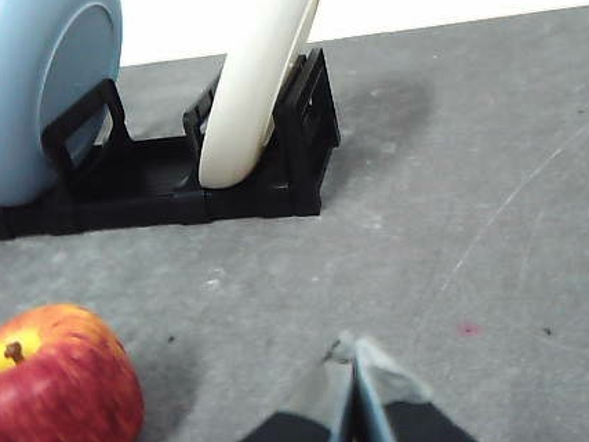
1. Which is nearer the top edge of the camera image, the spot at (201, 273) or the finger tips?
The spot at (201, 273).
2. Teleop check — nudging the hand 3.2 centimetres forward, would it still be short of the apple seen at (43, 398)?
Yes.
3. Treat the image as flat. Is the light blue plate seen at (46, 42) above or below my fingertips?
Above.
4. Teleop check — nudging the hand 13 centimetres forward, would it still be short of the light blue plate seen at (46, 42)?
Yes.
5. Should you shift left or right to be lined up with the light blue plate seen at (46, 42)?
left
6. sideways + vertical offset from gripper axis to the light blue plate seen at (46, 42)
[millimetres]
187 to the left, 44 up
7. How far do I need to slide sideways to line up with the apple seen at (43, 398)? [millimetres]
114 to the left
